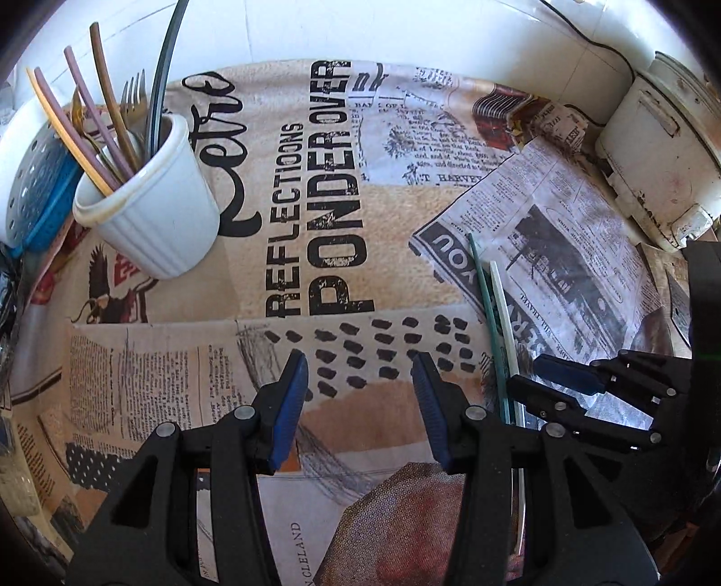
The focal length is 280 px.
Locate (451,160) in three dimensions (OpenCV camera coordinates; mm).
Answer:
(89, -128, 241)

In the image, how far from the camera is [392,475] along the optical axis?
137 mm

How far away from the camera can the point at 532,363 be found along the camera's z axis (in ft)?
0.549

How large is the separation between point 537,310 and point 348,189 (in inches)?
7.11

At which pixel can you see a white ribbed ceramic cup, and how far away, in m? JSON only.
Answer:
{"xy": [157, 216], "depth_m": 0.123}

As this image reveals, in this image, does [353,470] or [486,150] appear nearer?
[353,470]

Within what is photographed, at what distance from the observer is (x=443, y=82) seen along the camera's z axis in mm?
243

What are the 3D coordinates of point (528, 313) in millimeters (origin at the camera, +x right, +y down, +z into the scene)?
(126, 18, 182)

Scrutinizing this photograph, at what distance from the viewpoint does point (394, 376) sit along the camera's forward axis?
0.529ft

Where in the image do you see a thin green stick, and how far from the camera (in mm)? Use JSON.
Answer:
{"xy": [485, 293], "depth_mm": 185}

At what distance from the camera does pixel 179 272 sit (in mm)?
171

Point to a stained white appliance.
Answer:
[663, 149]

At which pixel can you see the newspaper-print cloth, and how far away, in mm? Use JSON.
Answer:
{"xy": [315, 225], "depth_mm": 199}

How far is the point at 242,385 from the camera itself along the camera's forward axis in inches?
5.94

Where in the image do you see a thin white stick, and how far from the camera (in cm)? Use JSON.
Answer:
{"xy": [503, 307], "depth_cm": 17.9}

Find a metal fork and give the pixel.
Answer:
[134, 90]

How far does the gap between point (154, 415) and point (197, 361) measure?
0.179 ft

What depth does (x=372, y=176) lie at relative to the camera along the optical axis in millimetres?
223

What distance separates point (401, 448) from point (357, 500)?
0.042m

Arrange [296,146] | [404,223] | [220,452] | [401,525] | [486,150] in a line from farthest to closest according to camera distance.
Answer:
[486,150]
[296,146]
[404,223]
[401,525]
[220,452]

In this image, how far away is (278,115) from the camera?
0.257 meters

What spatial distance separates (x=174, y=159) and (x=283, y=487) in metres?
0.196
